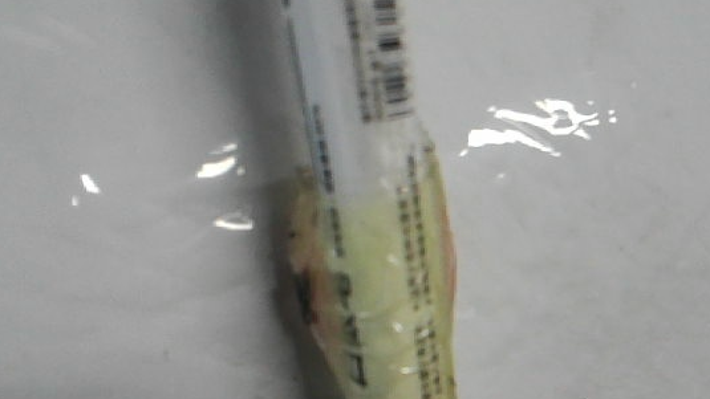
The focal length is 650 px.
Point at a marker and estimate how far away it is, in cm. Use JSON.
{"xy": [372, 247], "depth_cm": 8.1}
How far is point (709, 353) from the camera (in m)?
0.170
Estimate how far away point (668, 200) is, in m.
0.147
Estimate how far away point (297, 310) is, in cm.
11.0
